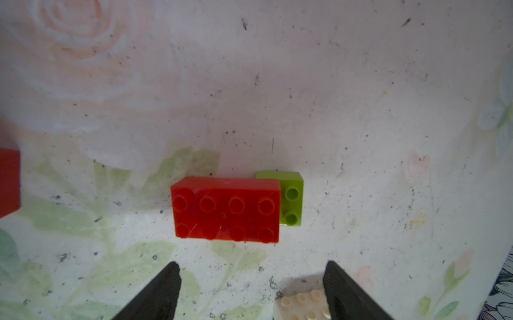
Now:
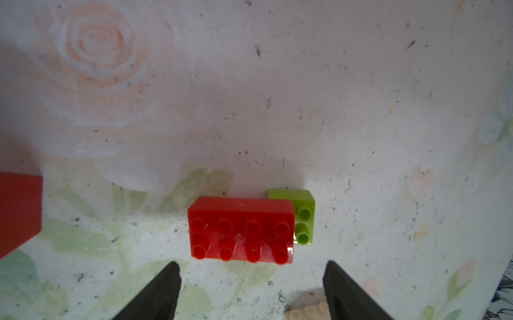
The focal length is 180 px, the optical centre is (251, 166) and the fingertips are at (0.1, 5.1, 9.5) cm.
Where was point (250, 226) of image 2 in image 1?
[234, 203]
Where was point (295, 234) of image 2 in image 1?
[281, 213]
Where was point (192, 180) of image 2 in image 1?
[178, 160]
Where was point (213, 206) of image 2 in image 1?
[196, 183]
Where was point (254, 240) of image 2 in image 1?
[238, 218]
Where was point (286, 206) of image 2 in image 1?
[273, 184]
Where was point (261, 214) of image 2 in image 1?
[245, 190]
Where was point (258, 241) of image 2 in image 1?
[242, 219]
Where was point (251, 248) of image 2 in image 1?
[235, 226]
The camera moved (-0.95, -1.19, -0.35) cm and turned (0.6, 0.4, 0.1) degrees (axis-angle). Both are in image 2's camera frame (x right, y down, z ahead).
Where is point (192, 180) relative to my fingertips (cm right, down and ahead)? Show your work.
In image 1: (178, 160)
Lens distortion: small
Without the rotation = (178, 160) rotated by (-0.6, -0.4, -0.1) degrees = (177, 162)
Parallax in y = 162 - 180 = -18 px
Pixels from centre = 162 - 166 = -4 px
Depth = (focal length × move down - pixels from centre × move ahead) / parallax = (180 × (-1.19) - (-4) × (-0.35)) / (-18) = (-214.2 - 1.4) / (-18) = -215.6 / (-18) = 12.0 cm
Right of the camera = (x - centre x) × depth / focal length = (192 - 251) × 12.0 / 180 = -3.9 cm
Down from the camera = (y - centre y) × depth / focal length = (180 - 166) × 12.0 / 180 = 0.9 cm
From the fingertips = (right, down, depth) - fingertips = (-3.9, 0.9, 12.0) - (0.1, 5.1, 9.5) = (-4.0, -4.2, 2.5) cm
Is that point where the fingertips would close? no
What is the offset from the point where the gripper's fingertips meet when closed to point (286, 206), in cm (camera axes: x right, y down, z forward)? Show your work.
In image 1: (273, 184)
Lens distortion: small, but non-square pixels can throw off triangulation
Depth ≈ 11.4 cm
Right of the camera ≈ 2.2 cm
Down from the camera ≈ 2.3 cm
From the fingertips = (right, down, depth) - fingertips = (2.2, 2.3, 11.4) - (0.1, 5.1, 9.5) = (2.1, -2.8, 1.9) cm
Is that point where the fingertips would close? no
